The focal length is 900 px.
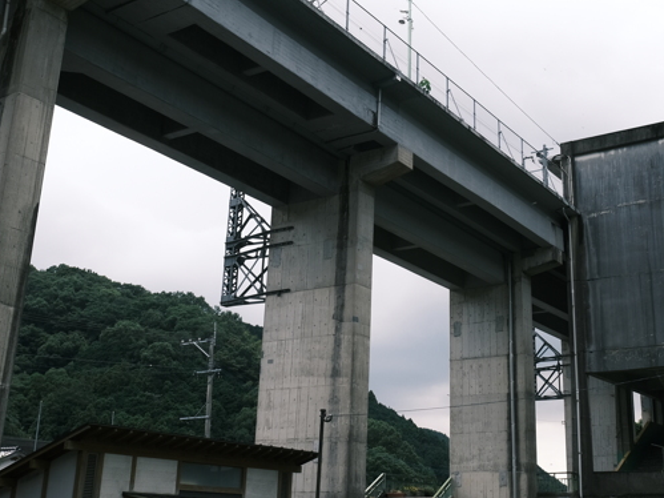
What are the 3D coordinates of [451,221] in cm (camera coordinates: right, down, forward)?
(526, -121, 3925)

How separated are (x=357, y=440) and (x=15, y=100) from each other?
50.9ft

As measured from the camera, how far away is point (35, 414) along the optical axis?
70774 mm

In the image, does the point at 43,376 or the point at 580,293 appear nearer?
the point at 580,293

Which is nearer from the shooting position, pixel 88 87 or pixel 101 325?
pixel 88 87

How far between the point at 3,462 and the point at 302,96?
64.9 feet

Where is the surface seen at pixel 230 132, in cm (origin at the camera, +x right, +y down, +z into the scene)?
(-315, -368, 2855)

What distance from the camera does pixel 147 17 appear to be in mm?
23941

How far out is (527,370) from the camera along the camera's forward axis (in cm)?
4088

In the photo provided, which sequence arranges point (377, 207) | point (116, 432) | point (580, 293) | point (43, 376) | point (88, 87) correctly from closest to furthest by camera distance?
point (116, 432), point (88, 87), point (377, 207), point (580, 293), point (43, 376)

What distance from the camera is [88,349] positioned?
75.6 metres

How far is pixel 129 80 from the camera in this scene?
25061mm

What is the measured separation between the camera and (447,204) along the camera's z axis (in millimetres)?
37096

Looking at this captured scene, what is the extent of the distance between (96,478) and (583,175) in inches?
1162

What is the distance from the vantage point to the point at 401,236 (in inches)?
1457

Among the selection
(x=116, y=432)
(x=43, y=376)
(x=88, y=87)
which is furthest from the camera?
(x=43, y=376)

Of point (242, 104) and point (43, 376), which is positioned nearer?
point (242, 104)

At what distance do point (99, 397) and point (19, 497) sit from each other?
51810 millimetres

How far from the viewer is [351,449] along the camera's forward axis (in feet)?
97.3

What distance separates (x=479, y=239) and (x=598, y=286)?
6.01 meters

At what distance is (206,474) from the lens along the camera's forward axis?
77.0 ft

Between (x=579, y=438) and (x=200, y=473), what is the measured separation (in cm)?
2204

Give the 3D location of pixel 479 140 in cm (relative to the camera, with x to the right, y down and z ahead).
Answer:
(574, -421, 3447)
